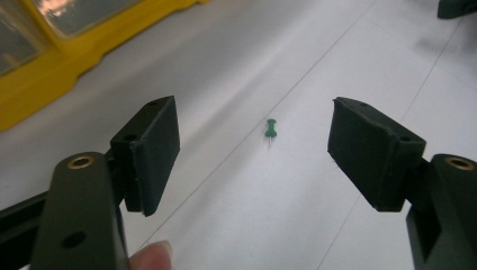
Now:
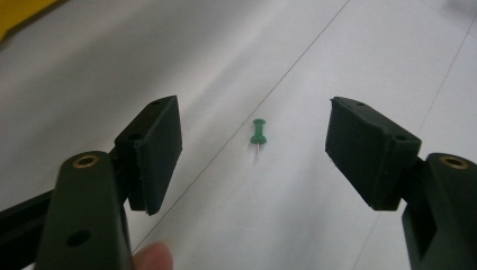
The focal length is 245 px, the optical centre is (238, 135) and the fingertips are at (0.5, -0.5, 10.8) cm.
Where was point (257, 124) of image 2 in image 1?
[270, 123]
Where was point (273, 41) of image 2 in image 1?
[282, 65]
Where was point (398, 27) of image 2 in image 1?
[379, 58]
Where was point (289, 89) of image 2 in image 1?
[294, 100]
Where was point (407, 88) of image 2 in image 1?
[385, 103]
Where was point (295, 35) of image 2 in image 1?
[298, 62]
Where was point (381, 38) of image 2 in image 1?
[366, 66]
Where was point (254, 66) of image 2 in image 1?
[268, 83]
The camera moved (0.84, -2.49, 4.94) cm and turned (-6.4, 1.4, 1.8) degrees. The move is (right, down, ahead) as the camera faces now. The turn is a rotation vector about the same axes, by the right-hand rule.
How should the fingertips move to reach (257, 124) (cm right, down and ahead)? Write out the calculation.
In image 1: (270, 123)
Lens distortion: small
Corrected for the turn = (270, 123) rotated by (6.4, -1.4, -1.8) degrees = (263, 94)
Parallax in y = 94 - 124 = -30 px
Pixels from centre = 94 - 135 = -41 px
Depth = (focal length × move down - pixels from centre × move ahead) / parallax = (245 × (-2.49) - (-41) × 4.94) / (-30) = (-610.05 - (-202.54)) / (-30) = -407.51 / (-30) = 13.6 cm
Right of the camera = (x - centre x) × depth / focal length = (257 - 238) × 13.6 / 245 = 1.1 cm
Down from the camera = (y - centre y) × depth / focal length = (124 - 135) × 13.6 / 245 = -0.6 cm
Offset = (right, down, depth) - fingertips = (1.1, -0.6, 13.6) - (0.5, -0.5, 10.8) = (0.6, -0.1, 2.8) cm
Between the fingers? no
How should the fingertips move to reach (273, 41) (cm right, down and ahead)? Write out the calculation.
In image 1: (282, 65)
Lens distortion: small
Corrected for the turn = (282, 65) rotated by (6.4, -1.4, -1.8) degrees = (275, 33)
Parallax in y = 33 - 41 = -8 px, too small to triangulate
Depth ≈ 16.4 cm
Right of the camera = (x - centre x) × depth / focal length = (273 - 238) × 16.4 / 245 = 2.3 cm
Down from the camera = (y - centre y) × depth / focal length = (41 - 135) × 16.4 / 245 = -6.3 cm
Offset = (right, down, depth) - fingertips = (2.3, -6.3, 16.4) - (0.5, -0.5, 10.8) = (1.8, -5.8, 5.6) cm
Between the fingers? no
